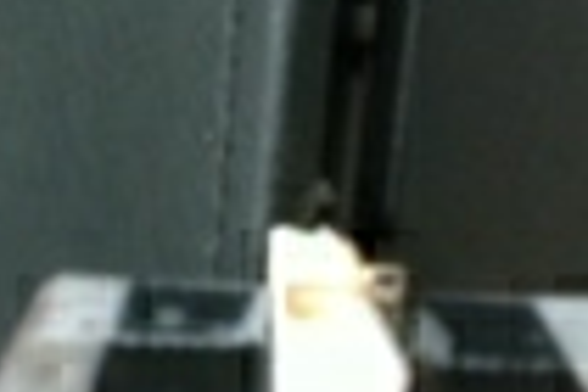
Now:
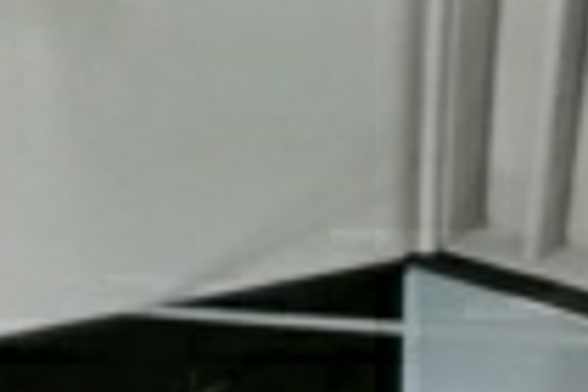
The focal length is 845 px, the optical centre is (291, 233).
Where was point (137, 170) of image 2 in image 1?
out of view
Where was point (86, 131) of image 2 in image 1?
out of view
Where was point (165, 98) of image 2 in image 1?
out of view
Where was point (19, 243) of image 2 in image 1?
out of view
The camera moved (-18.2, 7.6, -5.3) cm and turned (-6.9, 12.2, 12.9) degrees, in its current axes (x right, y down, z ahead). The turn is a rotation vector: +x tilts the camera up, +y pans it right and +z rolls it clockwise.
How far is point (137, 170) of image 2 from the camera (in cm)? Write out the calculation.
In image 1: out of view, so can't triangulate
Estimated depth ≈ 24.2 cm
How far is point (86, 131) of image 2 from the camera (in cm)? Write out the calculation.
In image 1: out of view, so can't triangulate
Estimated depth ≈ 23.3 cm
